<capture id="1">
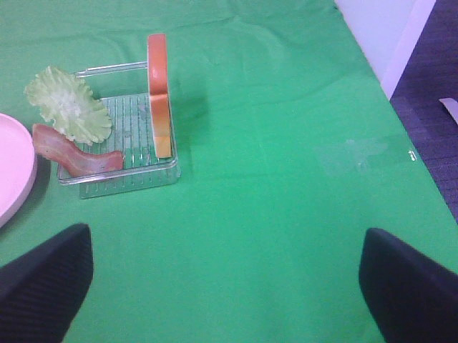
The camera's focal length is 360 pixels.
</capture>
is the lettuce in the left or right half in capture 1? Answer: Left
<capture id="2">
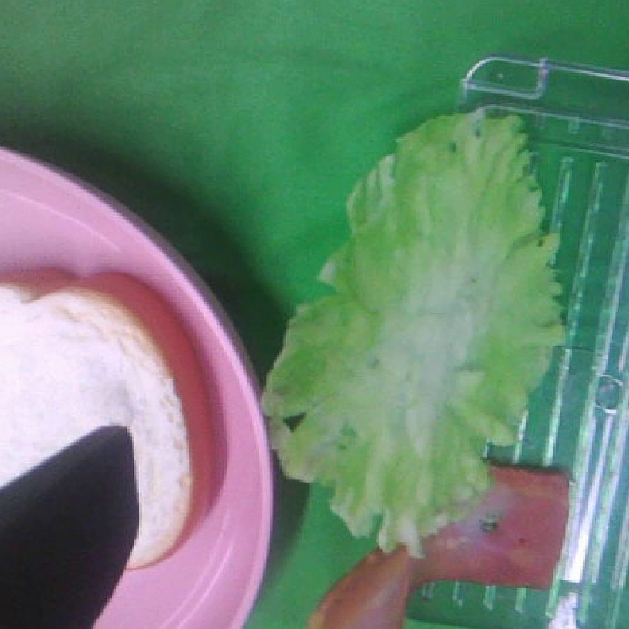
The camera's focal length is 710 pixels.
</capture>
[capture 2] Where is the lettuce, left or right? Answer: Right
